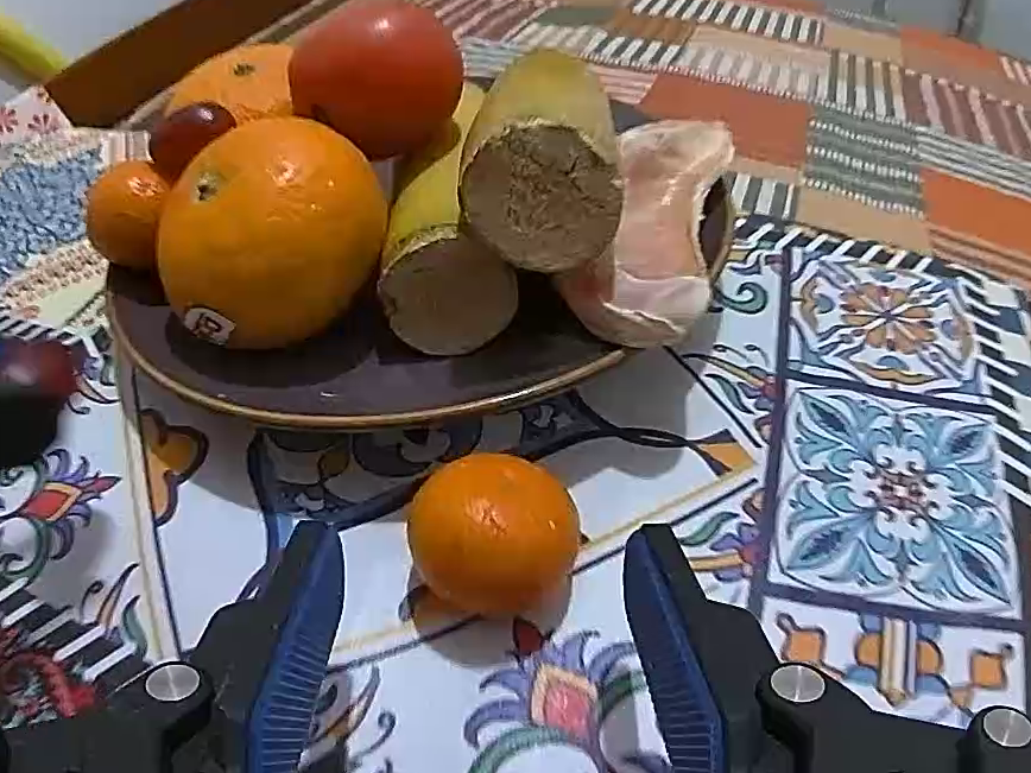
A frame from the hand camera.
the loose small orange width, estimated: 3.4 cm
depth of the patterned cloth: 17.3 cm
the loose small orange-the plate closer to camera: the loose small orange
